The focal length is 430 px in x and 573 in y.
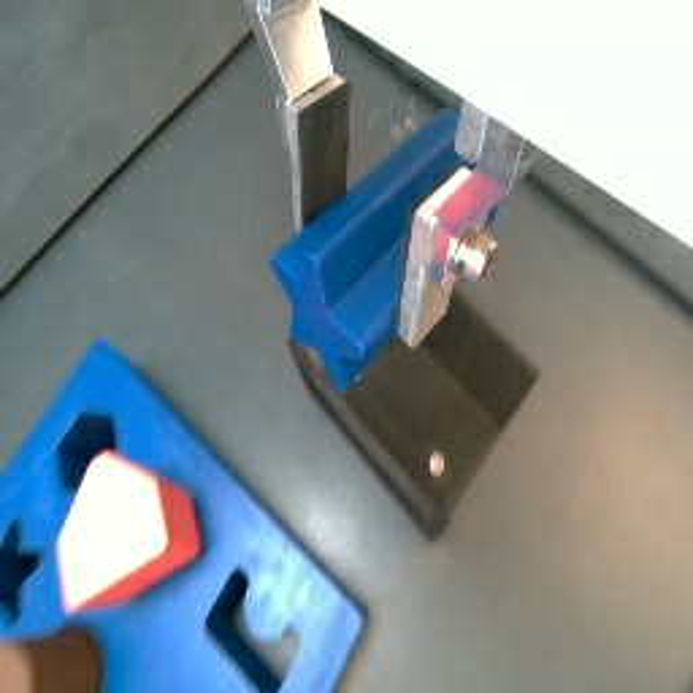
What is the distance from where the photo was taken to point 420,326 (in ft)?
0.407

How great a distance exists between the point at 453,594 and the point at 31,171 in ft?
1.395

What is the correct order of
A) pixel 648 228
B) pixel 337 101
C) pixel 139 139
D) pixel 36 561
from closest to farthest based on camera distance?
pixel 337 101, pixel 36 561, pixel 648 228, pixel 139 139

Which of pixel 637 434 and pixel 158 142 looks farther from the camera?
pixel 158 142

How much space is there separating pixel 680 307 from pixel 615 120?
1.077 feet

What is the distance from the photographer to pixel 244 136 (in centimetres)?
40.0

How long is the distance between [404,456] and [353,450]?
3.7cm

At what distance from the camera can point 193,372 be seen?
33.7 cm

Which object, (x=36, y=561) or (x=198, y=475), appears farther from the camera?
(x=36, y=561)

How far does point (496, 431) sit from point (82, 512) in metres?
0.253

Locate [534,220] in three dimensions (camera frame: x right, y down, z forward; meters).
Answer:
(0.161, -0.079, 0.345)

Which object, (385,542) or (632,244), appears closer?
(385,542)

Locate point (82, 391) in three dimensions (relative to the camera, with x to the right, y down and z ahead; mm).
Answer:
(-175, 21, 287)

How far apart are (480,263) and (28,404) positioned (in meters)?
0.379

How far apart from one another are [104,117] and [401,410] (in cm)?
33.1

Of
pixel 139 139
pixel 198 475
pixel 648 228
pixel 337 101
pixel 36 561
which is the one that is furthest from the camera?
pixel 139 139

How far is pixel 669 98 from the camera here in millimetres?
57

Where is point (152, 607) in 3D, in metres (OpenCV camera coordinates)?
(-0.107, 0.112, 0.243)

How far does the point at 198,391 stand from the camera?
1.090 feet

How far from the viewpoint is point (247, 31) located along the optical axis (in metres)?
0.426

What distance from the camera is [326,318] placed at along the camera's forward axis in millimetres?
139

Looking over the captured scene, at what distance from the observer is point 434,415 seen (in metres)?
0.301

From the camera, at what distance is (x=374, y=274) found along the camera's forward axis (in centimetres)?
14.6
